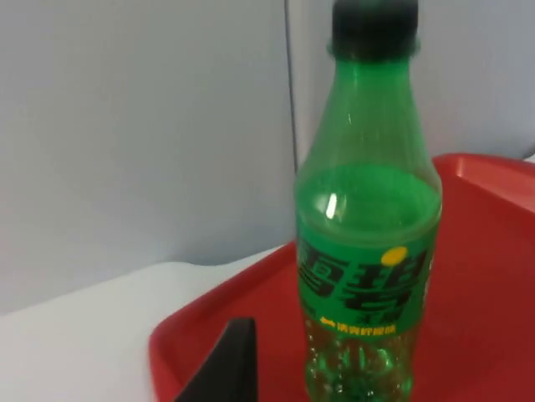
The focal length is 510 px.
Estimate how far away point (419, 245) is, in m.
0.209
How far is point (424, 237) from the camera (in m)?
0.208
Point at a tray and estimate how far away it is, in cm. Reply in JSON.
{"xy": [474, 356], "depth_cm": 34.4}
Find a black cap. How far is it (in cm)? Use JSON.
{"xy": [374, 31], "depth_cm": 16.7}
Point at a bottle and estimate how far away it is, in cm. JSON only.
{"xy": [369, 188], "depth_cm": 20.0}
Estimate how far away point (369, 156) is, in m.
0.196
